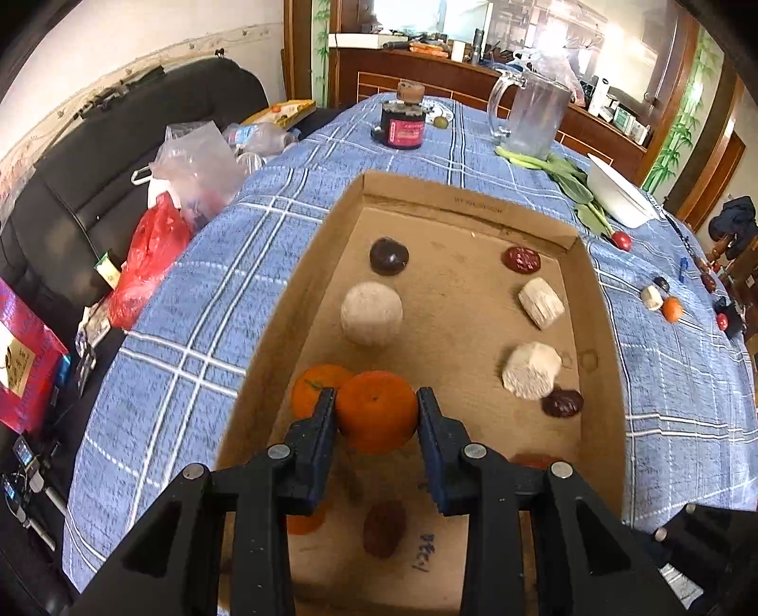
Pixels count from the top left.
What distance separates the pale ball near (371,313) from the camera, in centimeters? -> The camera is 15.5 cm from the pale ball near (371,313).
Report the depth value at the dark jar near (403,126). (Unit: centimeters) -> Its depth is about 30.2 cm.
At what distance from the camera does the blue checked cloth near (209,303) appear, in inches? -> Somewhere near 6.9 in.
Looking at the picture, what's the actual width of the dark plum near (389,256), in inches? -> About 1.1 in.
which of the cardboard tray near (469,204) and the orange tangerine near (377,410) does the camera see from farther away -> The cardboard tray is deeper.
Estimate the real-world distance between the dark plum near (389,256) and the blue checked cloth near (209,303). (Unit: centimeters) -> It comes to 12.8 cm.
